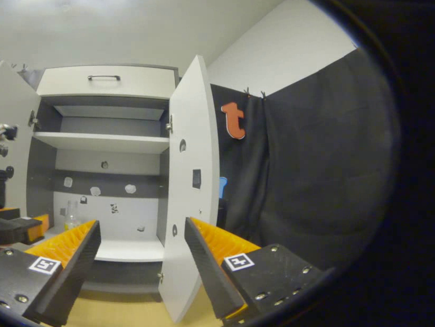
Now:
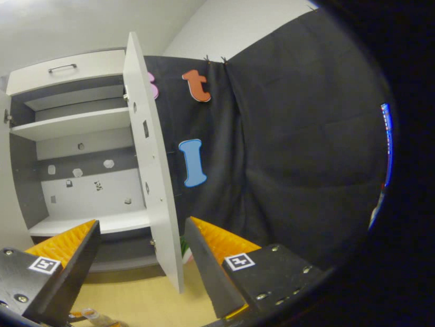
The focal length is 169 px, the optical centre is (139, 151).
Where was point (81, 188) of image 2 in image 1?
[95, 206]
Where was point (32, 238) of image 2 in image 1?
hidden
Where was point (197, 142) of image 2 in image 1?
[223, 180]
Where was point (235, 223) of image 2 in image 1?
hidden
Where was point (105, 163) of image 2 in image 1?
[127, 187]
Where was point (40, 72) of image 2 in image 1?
[79, 76]
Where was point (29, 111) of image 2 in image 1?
[57, 115]
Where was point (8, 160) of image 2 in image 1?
[25, 164]
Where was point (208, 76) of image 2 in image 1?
[245, 112]
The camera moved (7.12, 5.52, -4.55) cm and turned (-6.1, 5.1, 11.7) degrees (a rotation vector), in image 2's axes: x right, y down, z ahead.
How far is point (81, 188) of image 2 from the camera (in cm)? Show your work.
In image 1: (95, 206)
Lens distortion: too large to triangulate
Depth ≈ 79.0 cm
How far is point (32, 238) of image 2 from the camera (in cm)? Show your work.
In image 1: hidden, so can't triangulate
Depth ≈ 45.5 cm
